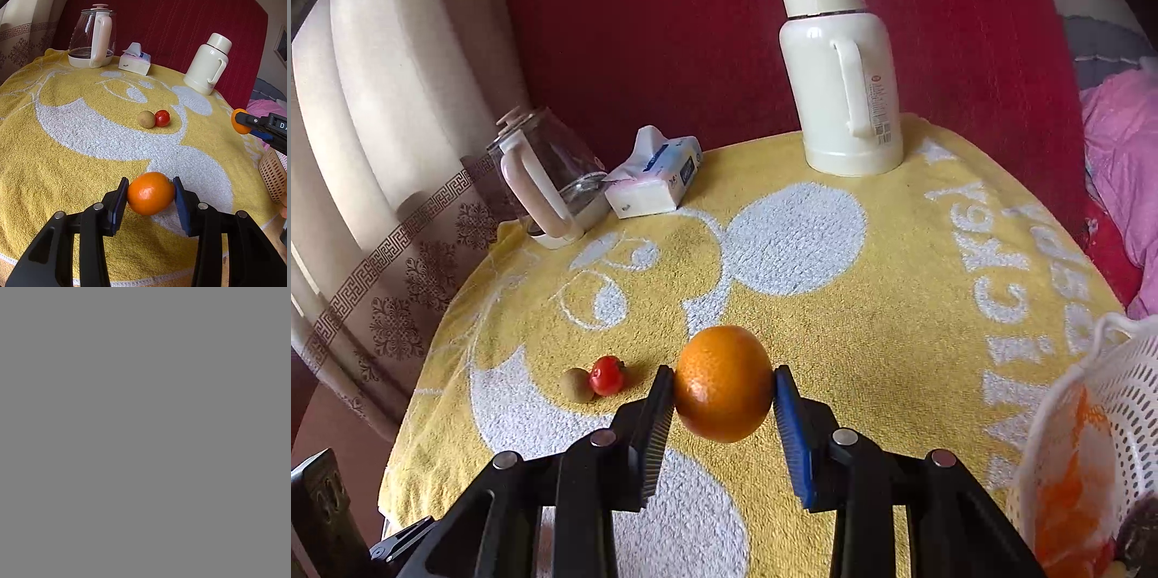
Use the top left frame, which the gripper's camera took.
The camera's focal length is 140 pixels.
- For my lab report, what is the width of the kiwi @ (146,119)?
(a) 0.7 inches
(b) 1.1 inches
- (b) 1.1 inches
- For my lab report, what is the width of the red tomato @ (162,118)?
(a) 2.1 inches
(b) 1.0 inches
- (b) 1.0 inches
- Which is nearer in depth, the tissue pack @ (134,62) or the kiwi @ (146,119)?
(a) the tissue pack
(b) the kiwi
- (b) the kiwi
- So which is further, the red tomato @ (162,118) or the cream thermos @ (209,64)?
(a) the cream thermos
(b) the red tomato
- (a) the cream thermos
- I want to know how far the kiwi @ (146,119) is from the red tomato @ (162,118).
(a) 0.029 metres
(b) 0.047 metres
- (a) 0.029 metres
